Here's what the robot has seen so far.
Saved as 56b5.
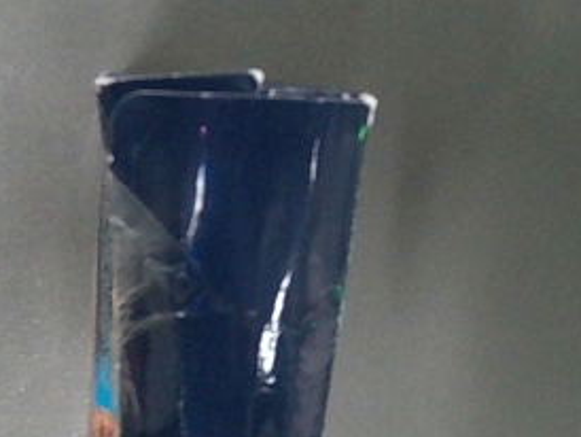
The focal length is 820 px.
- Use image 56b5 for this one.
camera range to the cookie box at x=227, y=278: 5.5 inches.
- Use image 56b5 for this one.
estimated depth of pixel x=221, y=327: 5.5 inches.
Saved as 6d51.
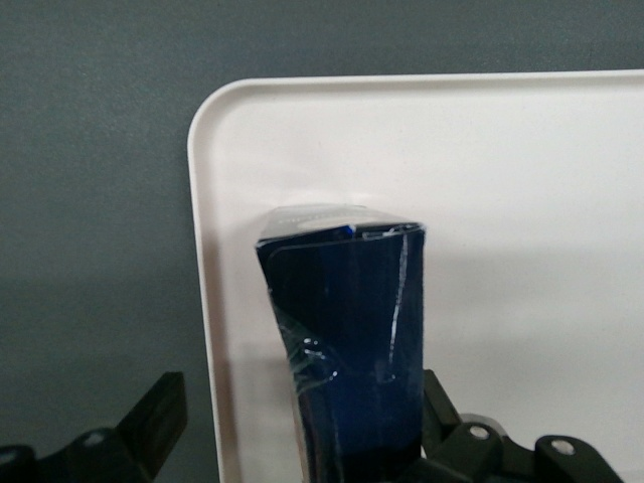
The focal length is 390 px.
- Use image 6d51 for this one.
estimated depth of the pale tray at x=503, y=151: 7.7 inches.
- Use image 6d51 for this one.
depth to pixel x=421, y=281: 3.9 inches.
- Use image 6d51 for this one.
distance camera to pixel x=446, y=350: 8.4 inches.
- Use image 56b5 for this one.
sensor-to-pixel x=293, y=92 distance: 8.4 inches.
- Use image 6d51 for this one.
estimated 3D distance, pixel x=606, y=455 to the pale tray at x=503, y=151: 7.3 inches.
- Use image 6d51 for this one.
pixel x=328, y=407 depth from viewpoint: 3.9 inches.
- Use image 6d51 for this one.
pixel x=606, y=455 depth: 8.9 inches.
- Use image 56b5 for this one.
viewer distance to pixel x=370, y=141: 9.1 inches.
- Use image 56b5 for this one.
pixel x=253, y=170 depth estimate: 5.5 inches.
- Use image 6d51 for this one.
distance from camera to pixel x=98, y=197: 7.6 inches.
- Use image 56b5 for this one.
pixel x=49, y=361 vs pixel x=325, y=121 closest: Pixel x=325, y=121.
